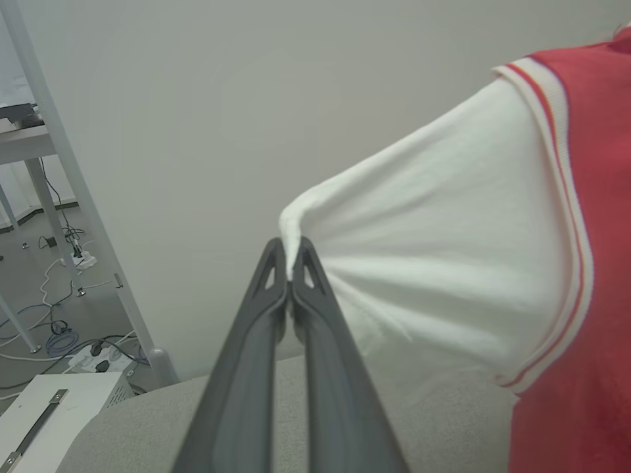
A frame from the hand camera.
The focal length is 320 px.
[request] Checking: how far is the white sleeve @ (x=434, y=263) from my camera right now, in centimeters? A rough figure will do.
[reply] 15 centimeters
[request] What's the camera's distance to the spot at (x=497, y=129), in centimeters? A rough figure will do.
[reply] 15 centimeters
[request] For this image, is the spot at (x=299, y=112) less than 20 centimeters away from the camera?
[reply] no
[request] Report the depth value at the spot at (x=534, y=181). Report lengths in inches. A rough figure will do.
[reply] 6 inches
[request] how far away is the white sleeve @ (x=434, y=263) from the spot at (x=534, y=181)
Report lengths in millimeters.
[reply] 58 millimeters
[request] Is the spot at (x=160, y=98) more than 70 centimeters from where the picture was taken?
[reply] no
